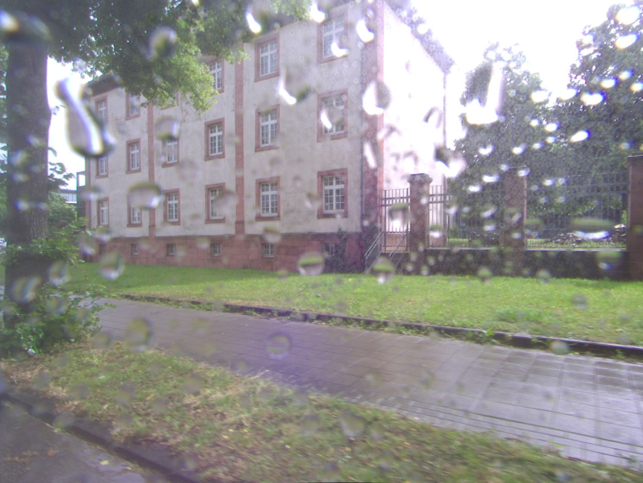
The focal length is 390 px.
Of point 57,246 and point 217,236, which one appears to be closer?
point 57,246

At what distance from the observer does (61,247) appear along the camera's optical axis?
581 centimetres

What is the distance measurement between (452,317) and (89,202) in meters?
29.9

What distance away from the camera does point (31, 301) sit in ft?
18.2

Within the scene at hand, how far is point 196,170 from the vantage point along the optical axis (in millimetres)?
22587

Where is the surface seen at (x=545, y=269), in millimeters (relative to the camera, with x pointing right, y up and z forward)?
(7401, -895, 12666)

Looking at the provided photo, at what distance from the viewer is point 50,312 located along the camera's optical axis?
5546mm

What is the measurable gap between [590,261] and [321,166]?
10940 mm

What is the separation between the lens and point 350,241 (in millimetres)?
16860

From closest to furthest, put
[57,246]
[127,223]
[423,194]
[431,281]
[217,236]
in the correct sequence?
[57,246], [431,281], [423,194], [217,236], [127,223]

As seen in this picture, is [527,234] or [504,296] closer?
[504,296]

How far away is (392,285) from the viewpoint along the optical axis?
992 cm

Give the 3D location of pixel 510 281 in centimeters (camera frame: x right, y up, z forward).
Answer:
(550, -112, 1117)

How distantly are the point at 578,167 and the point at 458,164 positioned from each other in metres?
8.44

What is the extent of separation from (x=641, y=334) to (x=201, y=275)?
12628 mm

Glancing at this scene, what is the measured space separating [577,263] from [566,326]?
8.27 m

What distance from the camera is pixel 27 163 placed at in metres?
5.43

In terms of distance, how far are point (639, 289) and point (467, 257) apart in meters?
5.49

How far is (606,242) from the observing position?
1391cm

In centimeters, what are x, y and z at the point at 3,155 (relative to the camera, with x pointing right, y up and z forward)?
(-406, 104, 528)

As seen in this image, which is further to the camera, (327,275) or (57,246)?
(327,275)

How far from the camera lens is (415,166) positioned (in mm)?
19662

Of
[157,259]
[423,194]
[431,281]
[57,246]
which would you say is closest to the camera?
[57,246]
